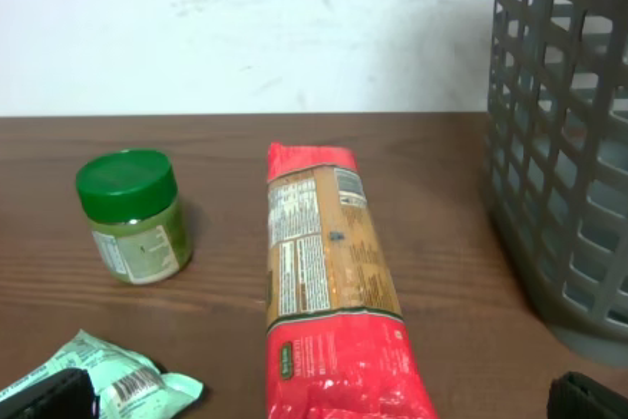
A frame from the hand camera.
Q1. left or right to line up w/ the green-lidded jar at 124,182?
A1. For the green-lidded jar at 124,182, it's left.

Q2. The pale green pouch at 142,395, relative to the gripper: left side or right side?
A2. Going by the photo, left.

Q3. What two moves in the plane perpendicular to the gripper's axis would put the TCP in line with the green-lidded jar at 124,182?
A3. To center the green-lidded jar at 124,182 on the tool axis, the gripper moves 5.3 in to the left and 1.5 in down.

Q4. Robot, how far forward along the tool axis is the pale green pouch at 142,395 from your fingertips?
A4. Still 4.2 in.

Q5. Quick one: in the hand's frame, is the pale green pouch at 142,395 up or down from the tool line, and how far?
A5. The up/down offset of the pale green pouch at 142,395 from the tool axis, in gripper coordinates, is 4.3 in down.

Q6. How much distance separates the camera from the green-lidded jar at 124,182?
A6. The camera is 12.4 in from the green-lidded jar at 124,182.

